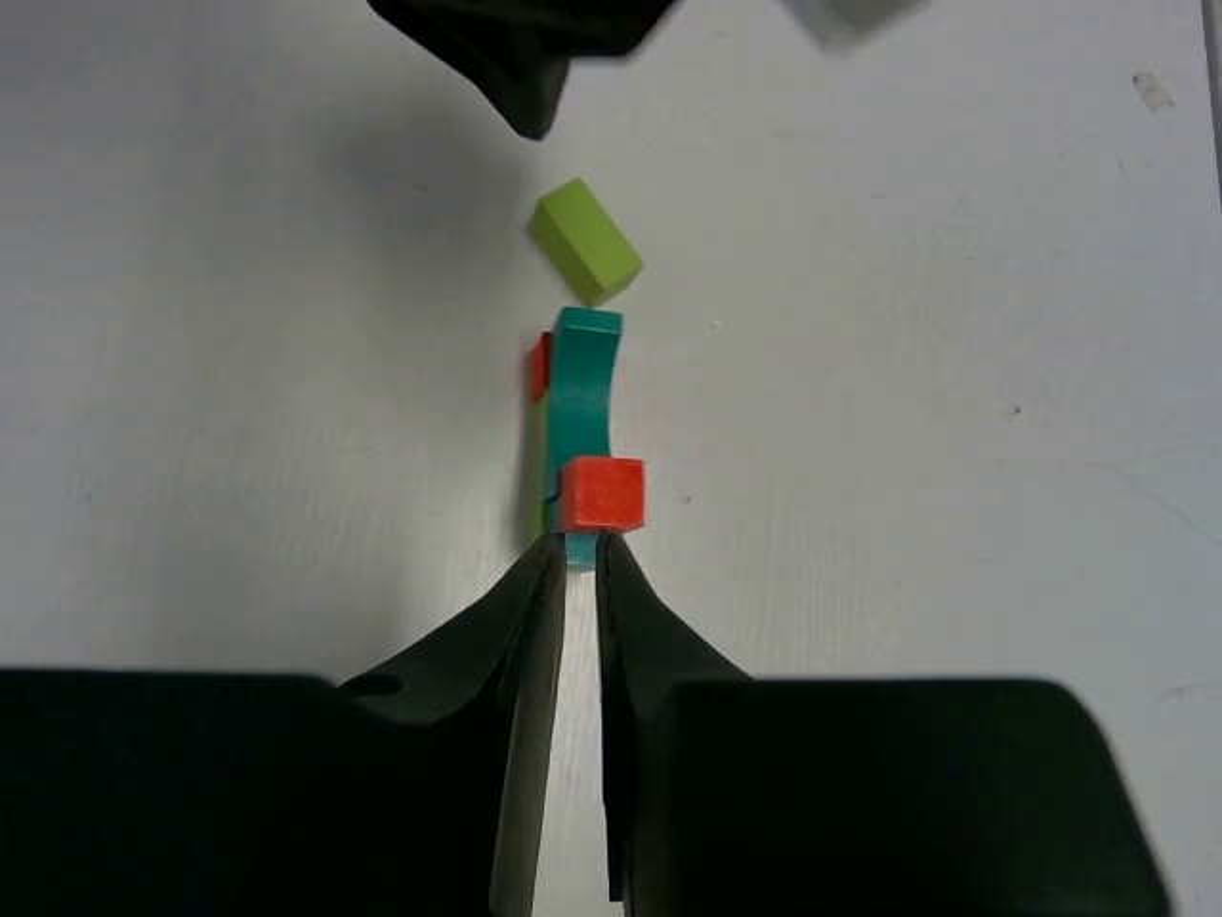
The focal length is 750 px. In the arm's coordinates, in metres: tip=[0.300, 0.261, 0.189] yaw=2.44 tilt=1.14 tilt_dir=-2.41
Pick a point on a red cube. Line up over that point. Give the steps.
Red cube: at (602, 491)
Spot straight below the gripper: (479, 599)
Offset right in the picture ≈ 0.032 m
Offset up in the picture ≈ 0.034 m
Picture right, in the arm's axes = (cos(yaw), sin(yaw)) = (cos(2.44), sin(2.44)) = (-0.764, 0.645)
Picture up, in the arm's axes = (-sin(yaw), cos(yaw)) = (-0.645, -0.764)
Move = offset right × picture right + offset up × picture up = 0.032 × (-0.764, 0.645) + 0.034 × (-0.645, -0.764) = (-0.046, -0.005) m
Goal = tip + move = (0.300, 0.261) + (-0.046, -0.005) = (0.254, 0.256) m
Length of the move = √((-0.046)² + (-0.005)²) = 0.046 m
Lined up to begin with (within 0.02 m)? 0.046 ≥ 0.02, so no
